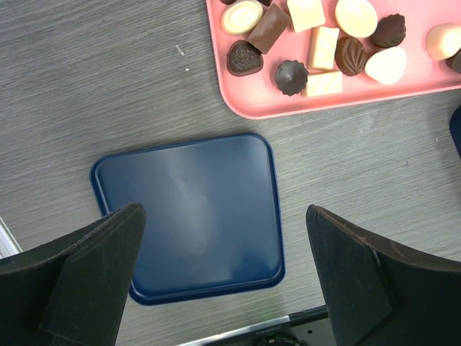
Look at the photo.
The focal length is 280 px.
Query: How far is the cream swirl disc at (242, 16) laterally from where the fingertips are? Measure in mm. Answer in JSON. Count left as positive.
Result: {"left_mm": -14}
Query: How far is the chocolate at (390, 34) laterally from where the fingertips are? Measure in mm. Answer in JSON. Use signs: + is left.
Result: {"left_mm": -140}
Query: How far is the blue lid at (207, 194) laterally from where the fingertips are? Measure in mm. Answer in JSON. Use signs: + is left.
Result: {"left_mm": 22}
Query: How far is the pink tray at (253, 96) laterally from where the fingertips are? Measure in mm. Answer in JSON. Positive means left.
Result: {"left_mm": -26}
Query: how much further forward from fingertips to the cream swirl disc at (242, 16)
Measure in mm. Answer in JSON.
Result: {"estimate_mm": 172}
